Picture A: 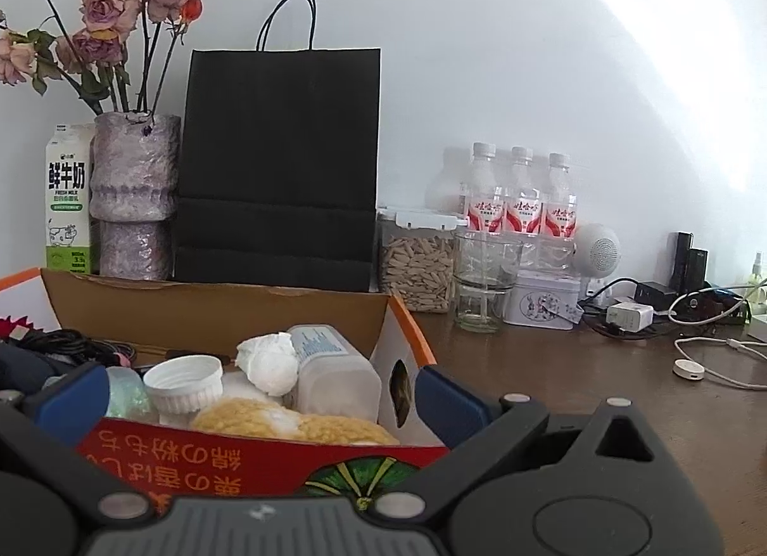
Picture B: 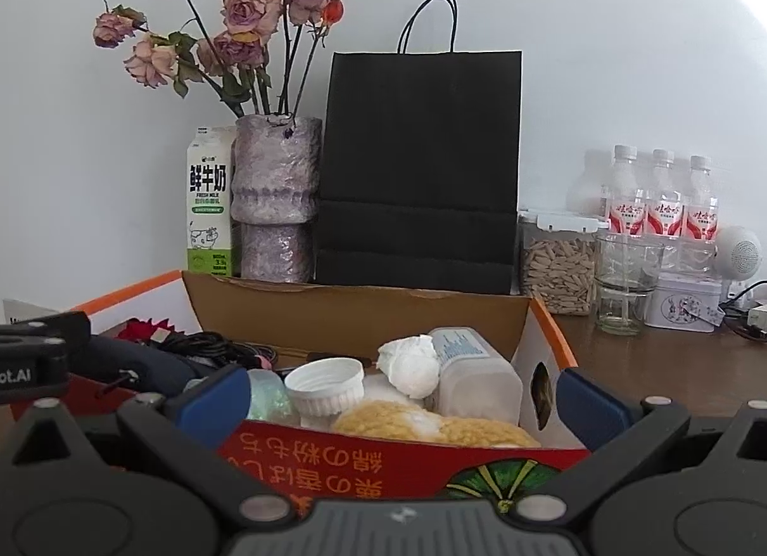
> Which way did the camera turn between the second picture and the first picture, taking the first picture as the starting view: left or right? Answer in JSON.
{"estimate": "left"}
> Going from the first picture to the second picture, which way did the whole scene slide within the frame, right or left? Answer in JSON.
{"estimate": "right"}
